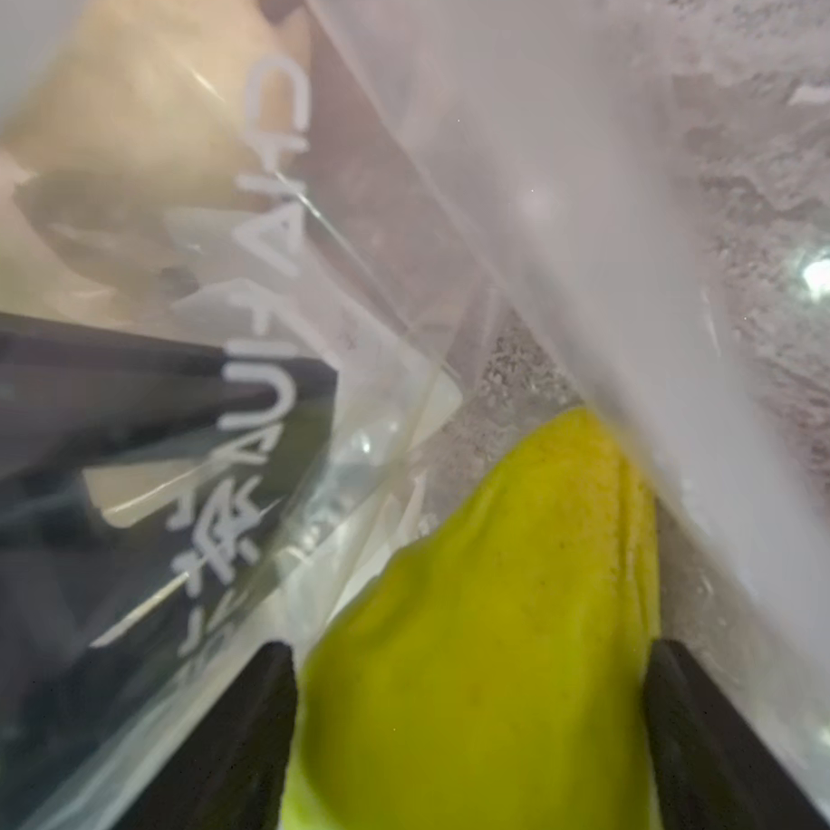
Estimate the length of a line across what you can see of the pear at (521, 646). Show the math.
Actual span ≈ 5.3 cm
Edge pixels: (317, 646), (651, 646)
Apparent span = 651 - 317 = 334 px
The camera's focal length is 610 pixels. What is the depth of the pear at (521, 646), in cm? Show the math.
Distance from the camera = focal length × actual span / apparent span = 610 × 5.3 / 334 = 9.7 cm
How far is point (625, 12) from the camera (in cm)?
10.6
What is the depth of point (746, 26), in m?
0.10
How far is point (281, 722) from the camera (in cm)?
8.7
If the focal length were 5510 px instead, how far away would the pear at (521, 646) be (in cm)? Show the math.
Distance from the camera = focal length × actual span / apparent span = 5510 × 5.3 / 334 = 87.4 cm
